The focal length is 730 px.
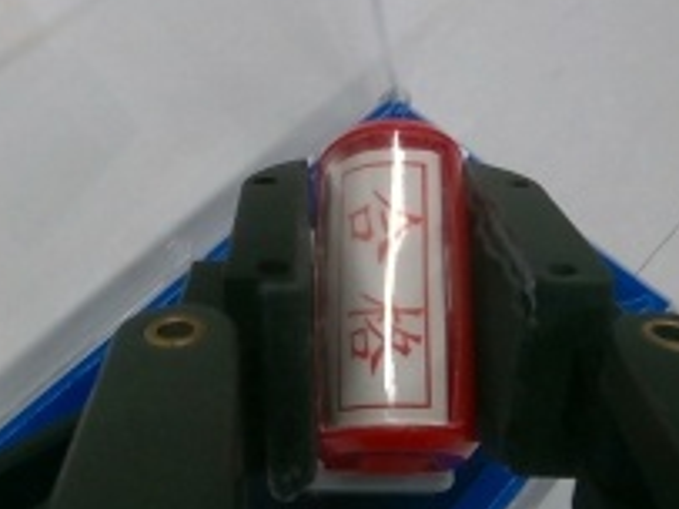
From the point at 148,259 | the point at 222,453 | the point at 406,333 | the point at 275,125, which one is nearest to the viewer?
the point at 222,453

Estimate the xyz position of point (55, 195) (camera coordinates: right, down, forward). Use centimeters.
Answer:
(-7.3, -1.5, 18.8)

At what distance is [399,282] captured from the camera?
0.328 ft

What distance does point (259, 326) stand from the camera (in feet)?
0.275

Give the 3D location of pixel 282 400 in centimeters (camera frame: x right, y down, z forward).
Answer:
(-0.7, 1.8, 8.7)

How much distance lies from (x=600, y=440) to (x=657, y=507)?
1.2 cm

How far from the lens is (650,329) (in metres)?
0.080

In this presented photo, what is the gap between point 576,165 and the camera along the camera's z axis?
19.9 centimetres

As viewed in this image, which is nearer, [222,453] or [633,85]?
[222,453]

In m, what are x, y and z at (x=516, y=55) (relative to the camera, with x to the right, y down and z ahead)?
(0.052, -0.058, 0.217)

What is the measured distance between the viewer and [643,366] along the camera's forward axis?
0.240ft

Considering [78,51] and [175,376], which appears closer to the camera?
[175,376]

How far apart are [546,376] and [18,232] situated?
144 millimetres

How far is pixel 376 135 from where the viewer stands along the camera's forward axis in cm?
10.8

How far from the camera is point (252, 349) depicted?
0.280ft

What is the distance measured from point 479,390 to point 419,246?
0.022 metres

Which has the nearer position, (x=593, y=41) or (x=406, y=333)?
(x=406, y=333)

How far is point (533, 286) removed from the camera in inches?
3.23

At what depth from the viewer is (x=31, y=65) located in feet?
0.682

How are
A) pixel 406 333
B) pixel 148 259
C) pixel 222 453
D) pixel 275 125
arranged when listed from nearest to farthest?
pixel 222 453 → pixel 406 333 → pixel 148 259 → pixel 275 125

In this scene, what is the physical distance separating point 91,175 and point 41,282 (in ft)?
0.107

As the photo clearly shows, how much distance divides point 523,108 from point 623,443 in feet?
0.483
